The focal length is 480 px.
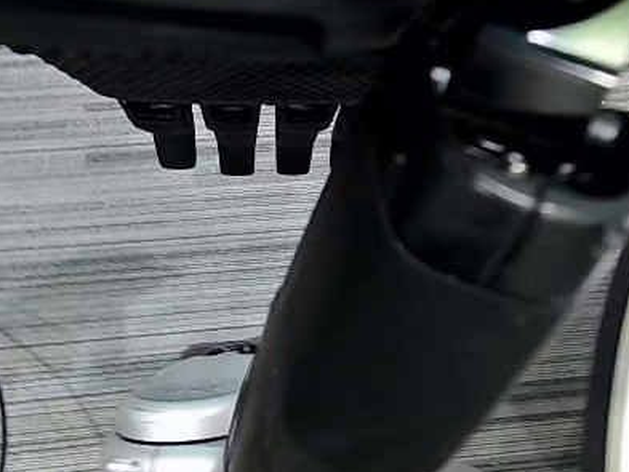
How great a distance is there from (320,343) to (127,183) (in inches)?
24.04

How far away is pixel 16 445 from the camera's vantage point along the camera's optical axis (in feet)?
1.804

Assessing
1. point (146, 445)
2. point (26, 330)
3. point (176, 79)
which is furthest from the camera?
point (26, 330)

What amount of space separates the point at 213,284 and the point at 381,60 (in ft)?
1.850

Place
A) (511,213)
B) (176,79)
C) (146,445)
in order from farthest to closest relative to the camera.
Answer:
(146,445), (176,79), (511,213)

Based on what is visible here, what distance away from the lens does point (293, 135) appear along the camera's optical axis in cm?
13.6

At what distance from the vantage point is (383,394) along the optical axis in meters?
0.064

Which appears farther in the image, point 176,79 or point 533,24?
point 176,79

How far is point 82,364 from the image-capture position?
572 millimetres

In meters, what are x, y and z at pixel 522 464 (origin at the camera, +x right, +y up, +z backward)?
(0.251, -0.279, -0.626)

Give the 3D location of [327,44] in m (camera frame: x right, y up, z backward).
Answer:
(0.002, 0.024, -0.062)

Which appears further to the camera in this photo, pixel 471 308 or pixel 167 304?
pixel 167 304

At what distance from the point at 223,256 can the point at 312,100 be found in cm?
54.4

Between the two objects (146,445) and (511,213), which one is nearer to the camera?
(511,213)

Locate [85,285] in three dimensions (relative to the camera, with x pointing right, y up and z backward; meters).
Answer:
(-0.289, -0.063, -0.587)

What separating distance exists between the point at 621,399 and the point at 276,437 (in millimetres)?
244

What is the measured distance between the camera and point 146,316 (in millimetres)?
591

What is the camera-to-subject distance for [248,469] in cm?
8.9

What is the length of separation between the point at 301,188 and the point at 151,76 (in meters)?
0.572

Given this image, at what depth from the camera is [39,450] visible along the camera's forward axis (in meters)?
0.552

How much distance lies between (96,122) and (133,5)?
647mm

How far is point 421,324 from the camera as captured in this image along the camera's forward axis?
0.057m

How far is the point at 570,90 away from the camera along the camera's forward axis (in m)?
0.057
